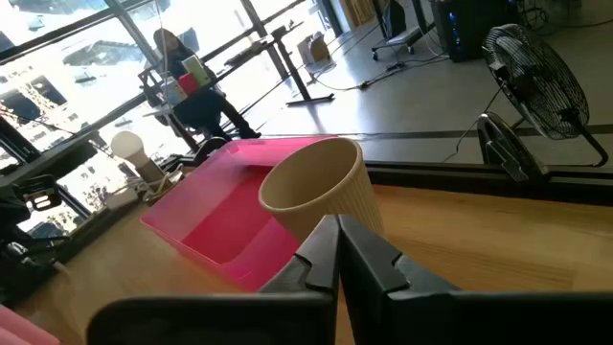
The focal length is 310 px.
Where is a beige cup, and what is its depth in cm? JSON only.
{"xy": [316, 186], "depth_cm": 26.9}
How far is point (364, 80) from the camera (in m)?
3.212
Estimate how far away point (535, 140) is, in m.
1.494
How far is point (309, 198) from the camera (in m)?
0.268
